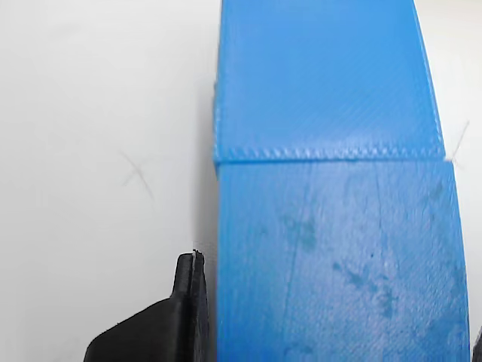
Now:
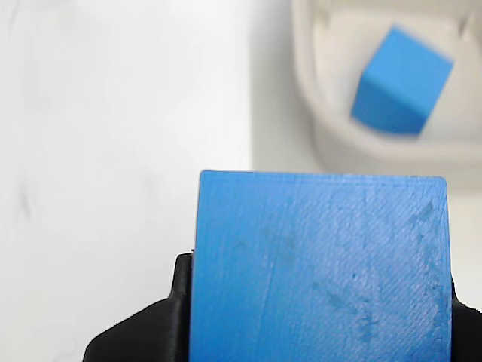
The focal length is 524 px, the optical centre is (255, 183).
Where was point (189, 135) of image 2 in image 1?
out of view
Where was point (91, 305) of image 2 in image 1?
[61, 106]
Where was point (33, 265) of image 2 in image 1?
out of view
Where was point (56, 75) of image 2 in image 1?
out of view
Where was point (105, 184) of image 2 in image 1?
out of view
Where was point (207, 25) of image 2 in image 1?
out of view
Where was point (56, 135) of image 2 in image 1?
out of view
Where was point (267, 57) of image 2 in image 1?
out of view
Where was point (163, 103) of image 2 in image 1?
out of view
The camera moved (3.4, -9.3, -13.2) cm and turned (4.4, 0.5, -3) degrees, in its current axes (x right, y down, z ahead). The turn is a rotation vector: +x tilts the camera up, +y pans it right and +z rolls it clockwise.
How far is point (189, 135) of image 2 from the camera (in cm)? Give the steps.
In image 1: out of view, so can't triangulate
Estimated depth ≈ 34.7 cm
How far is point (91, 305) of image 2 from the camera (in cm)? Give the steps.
In image 1: (61, 106)
Lens distortion: too large to triangulate
Estimated depth ≈ 29.9 cm
